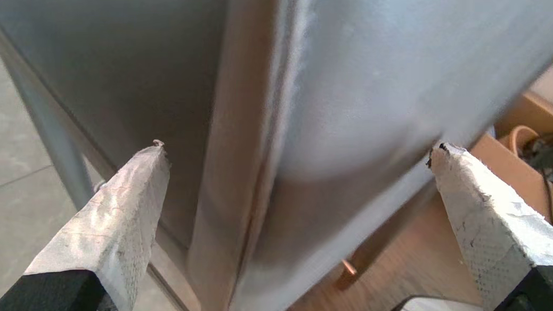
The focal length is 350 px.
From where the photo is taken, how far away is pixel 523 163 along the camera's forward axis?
30.51 inches

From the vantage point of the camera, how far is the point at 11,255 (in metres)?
0.679

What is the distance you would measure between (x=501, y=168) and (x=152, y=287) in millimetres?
823

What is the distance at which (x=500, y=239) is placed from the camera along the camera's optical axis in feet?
0.293

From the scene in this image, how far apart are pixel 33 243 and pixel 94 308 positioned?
0.801 m

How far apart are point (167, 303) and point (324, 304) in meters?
0.339

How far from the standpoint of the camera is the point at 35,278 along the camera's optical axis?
0.073m

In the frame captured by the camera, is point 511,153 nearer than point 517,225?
No

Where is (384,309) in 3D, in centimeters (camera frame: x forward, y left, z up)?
(77.6, -24.9, -35.4)

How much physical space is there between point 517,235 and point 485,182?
0.076ft

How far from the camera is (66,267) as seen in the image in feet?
0.249

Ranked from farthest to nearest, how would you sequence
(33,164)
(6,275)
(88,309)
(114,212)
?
(33,164)
(6,275)
(114,212)
(88,309)

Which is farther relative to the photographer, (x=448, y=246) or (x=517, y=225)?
(x=448, y=246)

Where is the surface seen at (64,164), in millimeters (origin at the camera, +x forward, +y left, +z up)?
(470, 295, -12)

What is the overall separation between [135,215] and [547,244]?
10.6 cm

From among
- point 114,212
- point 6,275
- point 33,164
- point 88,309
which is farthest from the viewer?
point 33,164

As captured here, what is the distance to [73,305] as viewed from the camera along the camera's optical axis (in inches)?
2.71

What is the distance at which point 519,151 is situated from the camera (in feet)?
3.033

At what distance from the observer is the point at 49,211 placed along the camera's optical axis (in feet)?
2.482

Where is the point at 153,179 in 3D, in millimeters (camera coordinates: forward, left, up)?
(114, 41, -8)

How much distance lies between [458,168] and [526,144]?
102.7 centimetres

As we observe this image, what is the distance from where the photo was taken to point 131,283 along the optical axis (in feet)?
0.303

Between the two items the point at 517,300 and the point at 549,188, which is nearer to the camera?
the point at 517,300
